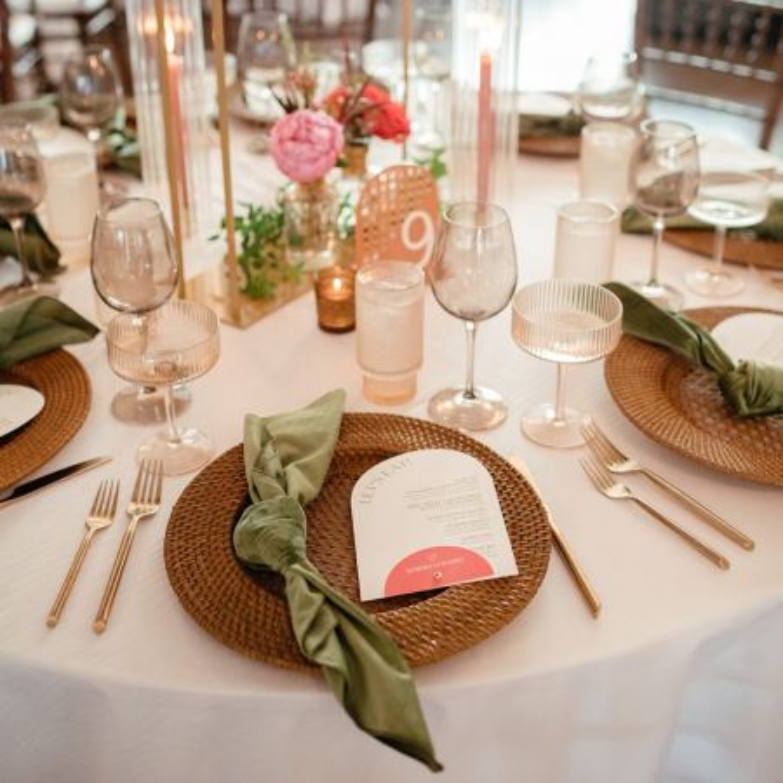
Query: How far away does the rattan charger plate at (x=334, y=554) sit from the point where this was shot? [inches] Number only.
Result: 51.2
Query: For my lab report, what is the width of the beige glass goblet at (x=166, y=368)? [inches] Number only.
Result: 3.5
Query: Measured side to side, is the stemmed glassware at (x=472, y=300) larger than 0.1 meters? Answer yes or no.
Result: No
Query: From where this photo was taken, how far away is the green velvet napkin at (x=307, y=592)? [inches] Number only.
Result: 46.7
